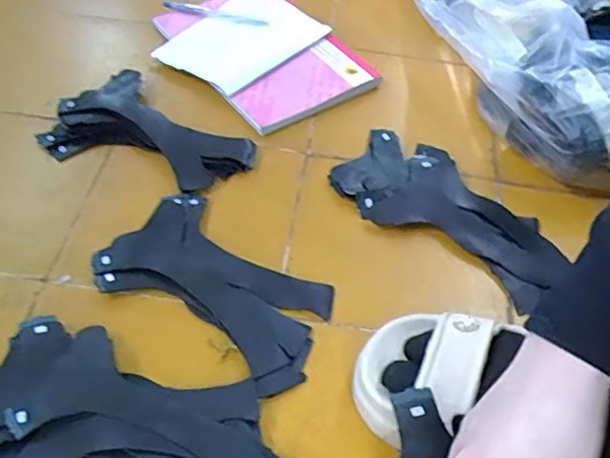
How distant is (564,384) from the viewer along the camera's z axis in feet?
1.008

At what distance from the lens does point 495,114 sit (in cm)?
67.1

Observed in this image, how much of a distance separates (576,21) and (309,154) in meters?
0.310

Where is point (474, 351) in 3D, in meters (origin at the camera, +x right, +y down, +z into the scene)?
(0.118, 0.086, 0.419)

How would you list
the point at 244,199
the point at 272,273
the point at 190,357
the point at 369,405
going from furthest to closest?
the point at 244,199, the point at 272,273, the point at 190,357, the point at 369,405

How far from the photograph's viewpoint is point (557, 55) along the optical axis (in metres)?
0.620

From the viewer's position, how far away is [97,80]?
833 mm

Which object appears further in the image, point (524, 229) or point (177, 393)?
point (524, 229)

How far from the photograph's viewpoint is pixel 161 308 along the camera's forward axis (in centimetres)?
50.6

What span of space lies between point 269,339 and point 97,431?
14.3cm

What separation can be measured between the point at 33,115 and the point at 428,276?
0.452m

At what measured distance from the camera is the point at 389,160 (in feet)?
2.002

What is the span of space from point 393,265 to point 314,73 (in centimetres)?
25.8

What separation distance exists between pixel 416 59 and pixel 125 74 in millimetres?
354

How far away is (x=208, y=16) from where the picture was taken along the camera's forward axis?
2.522ft

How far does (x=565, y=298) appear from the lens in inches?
13.31

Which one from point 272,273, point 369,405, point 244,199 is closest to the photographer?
point 369,405

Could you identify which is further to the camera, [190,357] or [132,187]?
[132,187]

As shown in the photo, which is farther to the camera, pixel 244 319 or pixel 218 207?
pixel 218 207

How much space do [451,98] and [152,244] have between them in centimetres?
39.7

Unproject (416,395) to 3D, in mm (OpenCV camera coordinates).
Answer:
(75, 112, 406)

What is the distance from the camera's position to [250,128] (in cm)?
64.9

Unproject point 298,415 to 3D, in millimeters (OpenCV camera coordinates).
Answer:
(-5, 140, 453)
